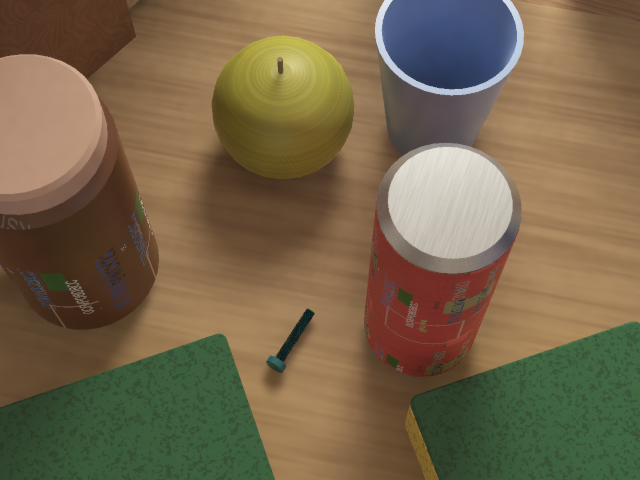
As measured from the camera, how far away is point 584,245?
0.522m

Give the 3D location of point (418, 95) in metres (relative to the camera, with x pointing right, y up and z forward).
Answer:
(0.043, 0.064, 0.468)

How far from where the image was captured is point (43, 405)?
45.2 cm

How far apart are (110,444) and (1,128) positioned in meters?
0.141

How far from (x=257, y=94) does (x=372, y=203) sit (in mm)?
86

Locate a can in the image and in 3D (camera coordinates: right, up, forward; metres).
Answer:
(437, 255), at (0.041, -0.005, 0.374)

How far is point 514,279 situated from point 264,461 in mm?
156

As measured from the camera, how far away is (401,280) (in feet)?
1.301

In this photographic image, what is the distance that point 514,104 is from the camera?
0.555 meters

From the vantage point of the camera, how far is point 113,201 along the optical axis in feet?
1.370

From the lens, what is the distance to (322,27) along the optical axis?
0.575 metres

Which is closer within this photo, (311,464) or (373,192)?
(311,464)

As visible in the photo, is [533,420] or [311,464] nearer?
[533,420]

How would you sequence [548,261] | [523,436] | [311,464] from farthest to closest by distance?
[548,261]
[311,464]
[523,436]

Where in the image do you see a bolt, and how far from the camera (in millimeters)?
(289, 343), 494 millimeters

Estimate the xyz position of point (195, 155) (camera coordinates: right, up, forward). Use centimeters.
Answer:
(-6.4, 4.3, 54.3)

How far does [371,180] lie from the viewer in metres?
0.537

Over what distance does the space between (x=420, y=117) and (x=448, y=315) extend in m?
0.113

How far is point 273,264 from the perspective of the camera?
0.518 meters
